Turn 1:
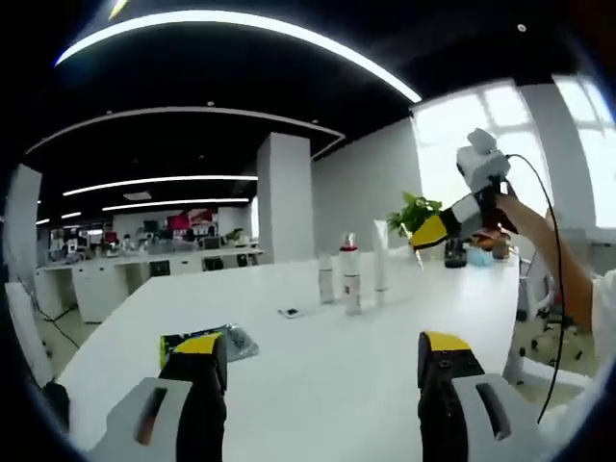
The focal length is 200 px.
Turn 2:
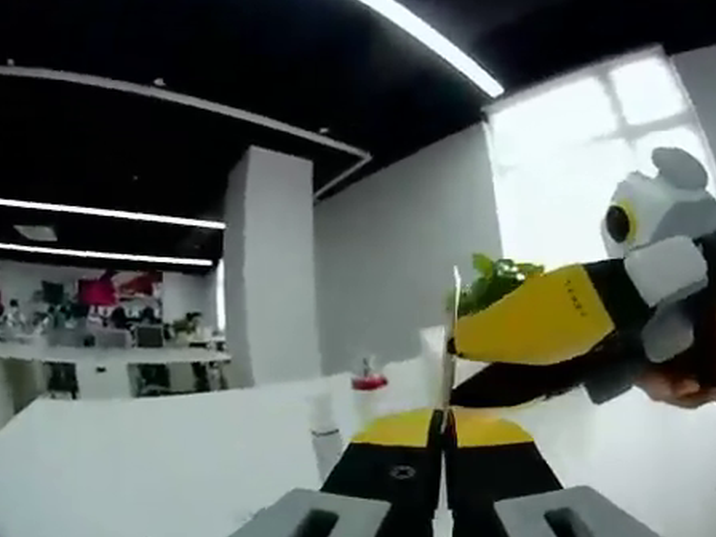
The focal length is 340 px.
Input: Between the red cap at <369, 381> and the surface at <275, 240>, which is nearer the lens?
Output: the red cap at <369, 381>
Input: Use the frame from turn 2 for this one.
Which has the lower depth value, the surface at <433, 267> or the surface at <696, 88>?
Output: the surface at <696, 88>
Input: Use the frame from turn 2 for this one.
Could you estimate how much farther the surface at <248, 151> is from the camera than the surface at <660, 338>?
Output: roughly 2805 mm
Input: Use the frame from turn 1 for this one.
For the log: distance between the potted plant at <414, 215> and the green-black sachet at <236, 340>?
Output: roughly 997 mm
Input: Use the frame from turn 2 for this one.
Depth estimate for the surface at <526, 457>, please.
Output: roughly 70 mm
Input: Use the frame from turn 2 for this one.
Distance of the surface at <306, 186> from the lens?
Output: roughly 3176 mm
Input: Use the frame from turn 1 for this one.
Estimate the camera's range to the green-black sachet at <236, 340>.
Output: roughly 296 mm
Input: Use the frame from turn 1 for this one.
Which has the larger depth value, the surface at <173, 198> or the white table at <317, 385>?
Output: the surface at <173, 198>
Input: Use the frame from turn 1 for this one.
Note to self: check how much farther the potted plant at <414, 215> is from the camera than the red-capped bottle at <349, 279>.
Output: roughly 588 mm
